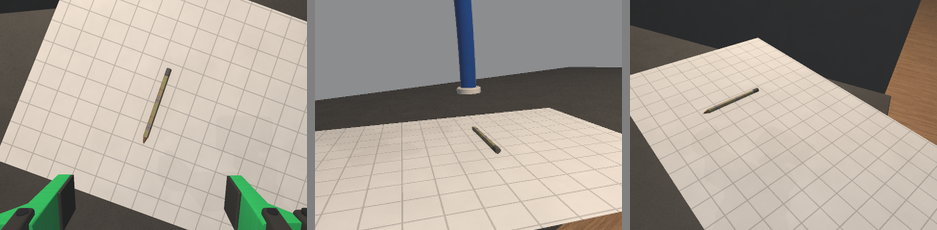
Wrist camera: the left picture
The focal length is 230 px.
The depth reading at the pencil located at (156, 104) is 397 millimetres.
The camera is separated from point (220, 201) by 394 millimetres.
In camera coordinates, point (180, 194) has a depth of 396 millimetres.
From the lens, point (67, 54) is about 416 millimetres away.
